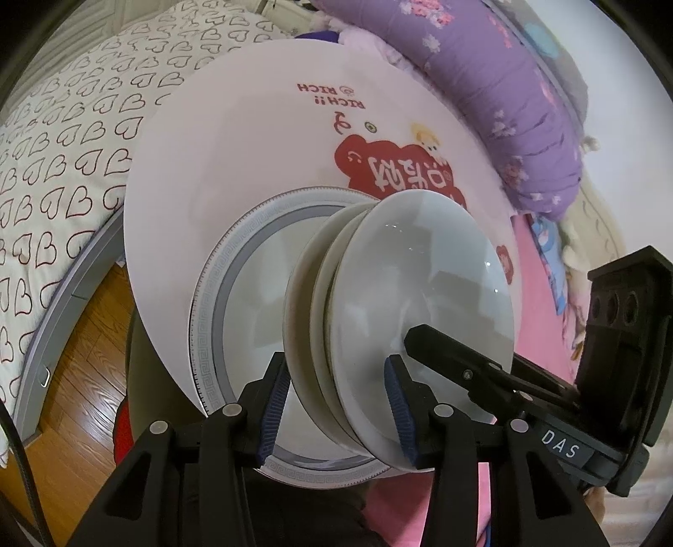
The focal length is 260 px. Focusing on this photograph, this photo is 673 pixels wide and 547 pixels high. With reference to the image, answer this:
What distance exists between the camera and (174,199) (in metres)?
0.17

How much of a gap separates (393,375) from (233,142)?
21.7cm

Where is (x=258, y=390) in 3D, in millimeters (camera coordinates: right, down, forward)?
(-28, 37, 90)

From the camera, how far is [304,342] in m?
0.11

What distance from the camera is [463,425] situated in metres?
0.07

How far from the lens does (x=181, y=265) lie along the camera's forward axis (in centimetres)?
16.9

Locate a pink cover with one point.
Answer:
[528, 294]

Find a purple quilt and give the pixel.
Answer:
(504, 104)

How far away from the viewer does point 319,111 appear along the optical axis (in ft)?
0.80

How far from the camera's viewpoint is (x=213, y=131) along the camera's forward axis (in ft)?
0.60

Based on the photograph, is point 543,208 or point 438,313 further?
point 543,208

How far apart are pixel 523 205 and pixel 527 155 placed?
14.7 cm

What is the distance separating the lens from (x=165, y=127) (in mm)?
162

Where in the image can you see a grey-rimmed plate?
(210, 290)

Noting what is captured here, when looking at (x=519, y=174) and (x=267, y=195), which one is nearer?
(x=267, y=195)

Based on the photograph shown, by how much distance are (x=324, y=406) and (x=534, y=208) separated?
687mm

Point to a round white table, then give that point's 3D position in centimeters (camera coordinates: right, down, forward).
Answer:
(231, 147), at (-8.8, -12.3, 19.2)

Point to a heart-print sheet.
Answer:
[63,168]

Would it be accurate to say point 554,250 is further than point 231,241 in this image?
Yes

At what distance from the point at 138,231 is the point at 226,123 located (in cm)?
12.3

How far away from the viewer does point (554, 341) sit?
1.08 meters

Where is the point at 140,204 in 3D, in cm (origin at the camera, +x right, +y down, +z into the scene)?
(-14.4, -6.4, 15.3)
